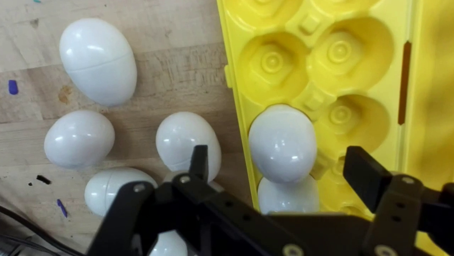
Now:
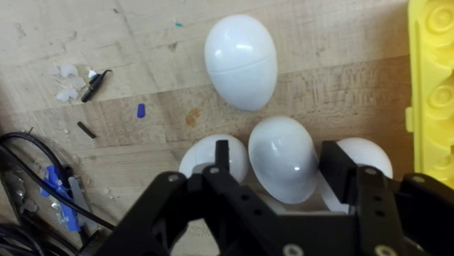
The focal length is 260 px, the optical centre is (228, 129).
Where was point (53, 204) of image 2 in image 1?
out of view
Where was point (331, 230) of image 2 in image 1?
on the gripper
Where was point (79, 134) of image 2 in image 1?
out of view
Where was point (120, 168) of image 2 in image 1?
[2, 147]
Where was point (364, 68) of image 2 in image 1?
[206, 50]
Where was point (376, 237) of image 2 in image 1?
on the gripper
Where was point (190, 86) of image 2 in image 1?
[58, 63]
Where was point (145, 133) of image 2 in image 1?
[21, 110]
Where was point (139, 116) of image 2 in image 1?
[12, 92]
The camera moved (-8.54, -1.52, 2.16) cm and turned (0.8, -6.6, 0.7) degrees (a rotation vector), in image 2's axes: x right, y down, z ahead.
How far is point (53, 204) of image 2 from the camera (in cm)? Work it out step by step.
In image 1: out of view, so can't triangulate
Depth by eye ≈ 28.9 cm
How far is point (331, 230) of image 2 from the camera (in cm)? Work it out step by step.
In image 1: it moves with the camera, so can't triangulate
Depth by eye ≈ 8.8 cm
